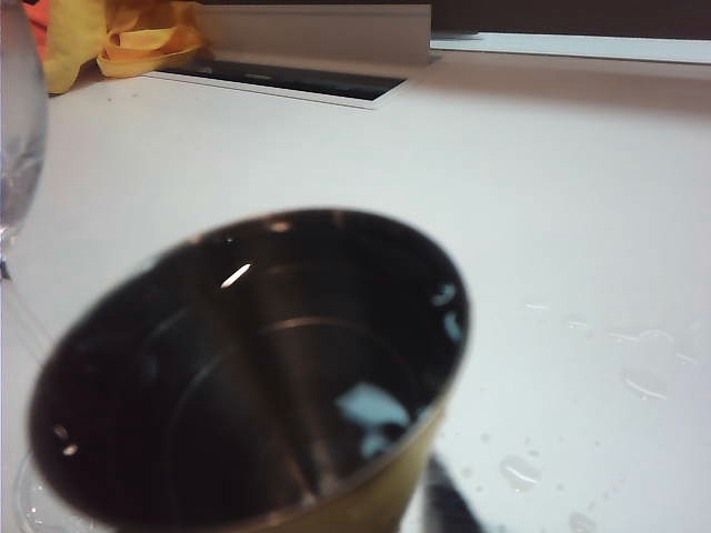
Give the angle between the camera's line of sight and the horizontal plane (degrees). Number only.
37
